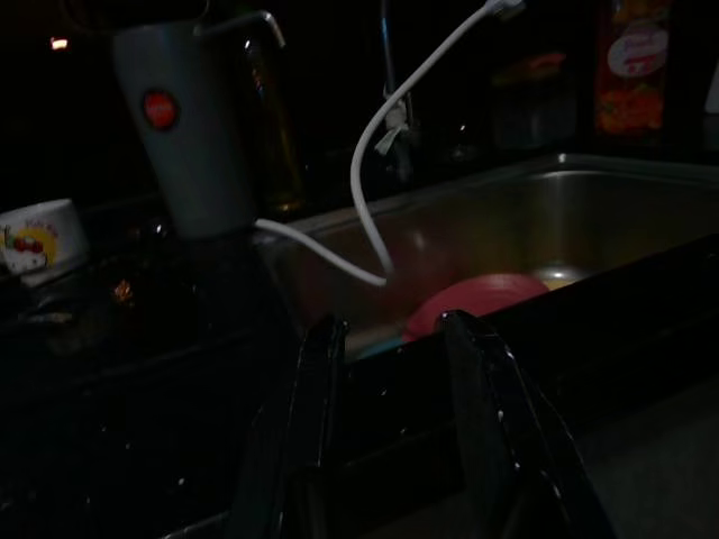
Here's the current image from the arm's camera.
[INFO] measured depth of the point at x=201, y=288: 0.433 meters.
[INFO] nearest to cam (the point at x=489, y=394|the point at x=476, y=237): The point at x=489, y=394.
[INFO] which nearer the point at x=561, y=256 or the point at x=293, y=448: The point at x=293, y=448.
[INFO] the point at x=528, y=129 camera distance: 0.756 meters.
[INFO] the point at x=561, y=256 → the point at x=476, y=237 length: 0.149 meters.
[INFO] true distance the point at x=637, y=82 to the point at x=201, y=288: 0.682 meters.
[INFO] viewer distance to the point at x=637, y=82: 0.679 meters.
